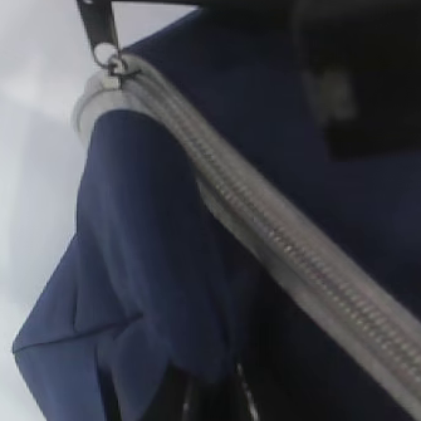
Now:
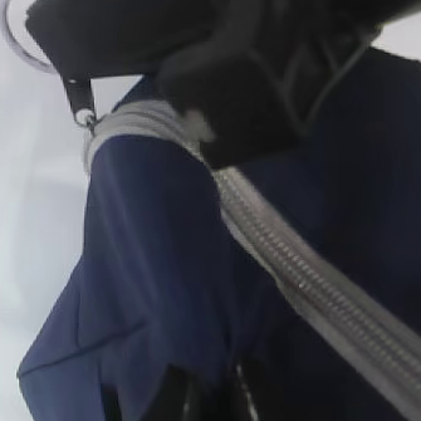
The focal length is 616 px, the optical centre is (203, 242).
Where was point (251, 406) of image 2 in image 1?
on the gripper
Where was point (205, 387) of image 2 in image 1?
on the gripper
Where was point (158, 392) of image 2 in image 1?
on the gripper
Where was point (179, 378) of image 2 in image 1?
on the gripper
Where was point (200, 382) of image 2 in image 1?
on the gripper
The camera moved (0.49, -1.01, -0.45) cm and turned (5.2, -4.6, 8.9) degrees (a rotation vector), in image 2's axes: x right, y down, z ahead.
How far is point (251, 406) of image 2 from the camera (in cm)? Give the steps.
Match in image 1: it moves with the camera, so can't triangulate
Depth ≈ 9.5 cm
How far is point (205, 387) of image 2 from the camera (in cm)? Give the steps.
Match in image 1: it moves with the camera, so can't triangulate
Depth ≈ 10.5 cm
